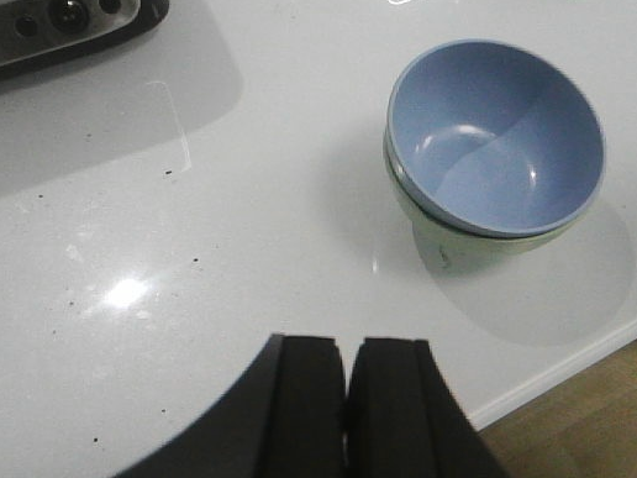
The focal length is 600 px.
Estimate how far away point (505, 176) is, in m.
0.403
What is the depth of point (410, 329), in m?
0.363
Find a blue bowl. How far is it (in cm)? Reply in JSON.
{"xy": [495, 146], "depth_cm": 41.7}
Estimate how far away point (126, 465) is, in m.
0.324
